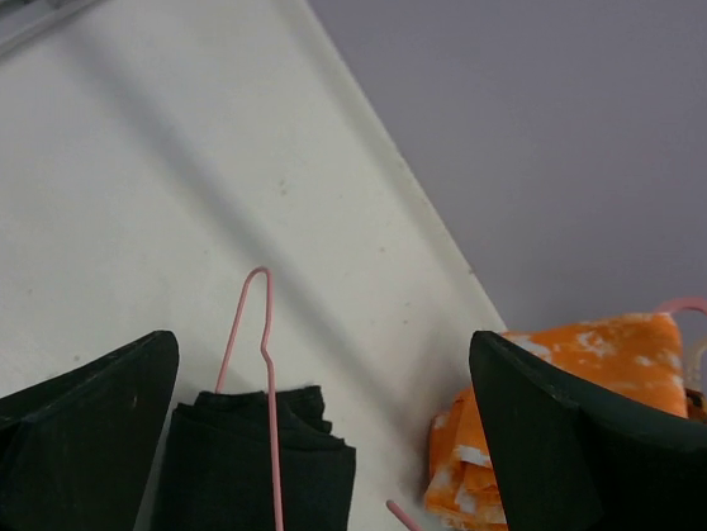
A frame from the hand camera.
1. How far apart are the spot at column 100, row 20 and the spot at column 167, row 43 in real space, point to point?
~6.5 centimeters
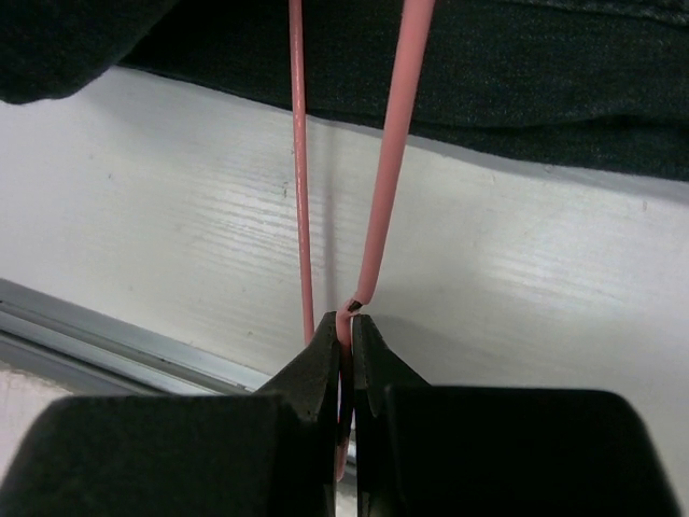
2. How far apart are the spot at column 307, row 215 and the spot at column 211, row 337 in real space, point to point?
~6.8 centimeters
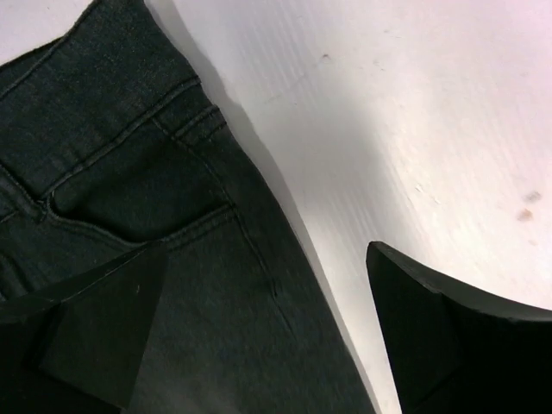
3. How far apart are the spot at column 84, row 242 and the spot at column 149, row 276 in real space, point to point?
~9.5 centimeters
